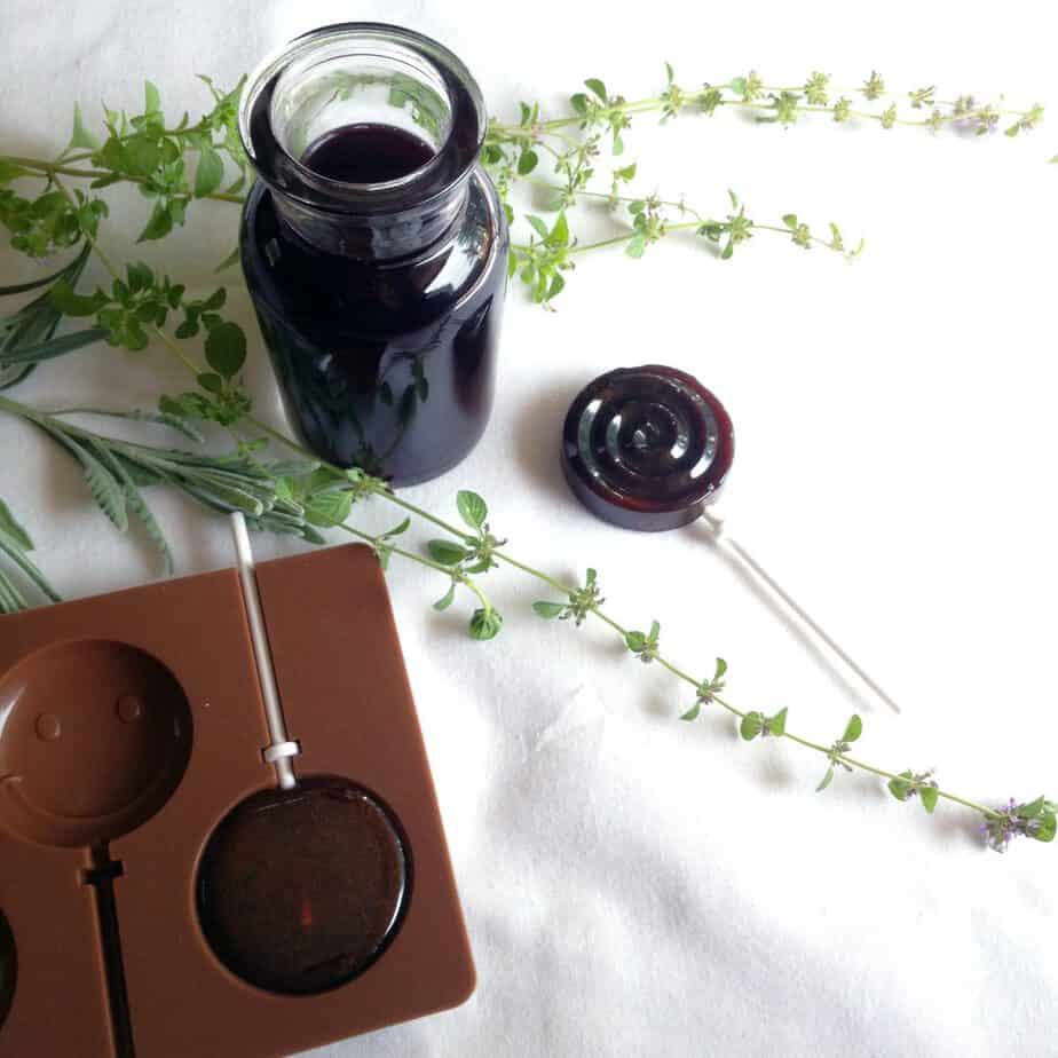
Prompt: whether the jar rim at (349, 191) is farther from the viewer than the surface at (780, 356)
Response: no

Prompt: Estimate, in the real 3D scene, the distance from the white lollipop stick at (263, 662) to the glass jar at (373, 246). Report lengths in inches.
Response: 3.6 inches

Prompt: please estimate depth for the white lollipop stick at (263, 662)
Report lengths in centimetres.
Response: 35.4 centimetres

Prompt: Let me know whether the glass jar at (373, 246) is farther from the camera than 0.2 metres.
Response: yes

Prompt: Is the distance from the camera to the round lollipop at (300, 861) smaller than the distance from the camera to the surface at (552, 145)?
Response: yes

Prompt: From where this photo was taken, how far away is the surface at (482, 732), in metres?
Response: 0.381 metres

